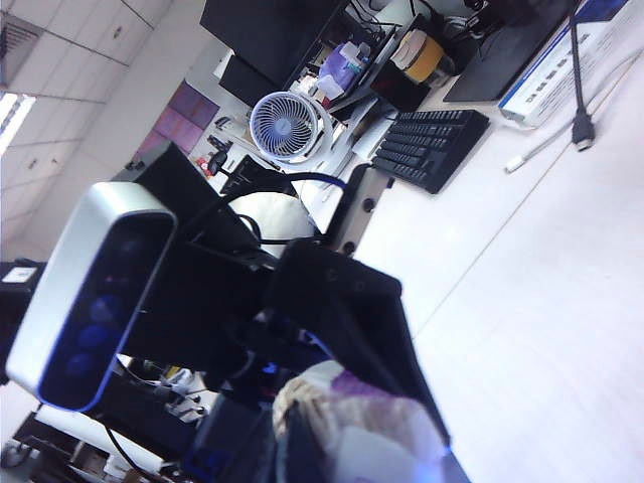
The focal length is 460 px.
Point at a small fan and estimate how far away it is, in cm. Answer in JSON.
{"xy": [292, 128], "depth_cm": 137.8}
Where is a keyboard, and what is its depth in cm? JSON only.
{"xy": [426, 145], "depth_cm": 76.4}
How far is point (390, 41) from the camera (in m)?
1.071
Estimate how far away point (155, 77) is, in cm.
533.5
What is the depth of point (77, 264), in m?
0.140
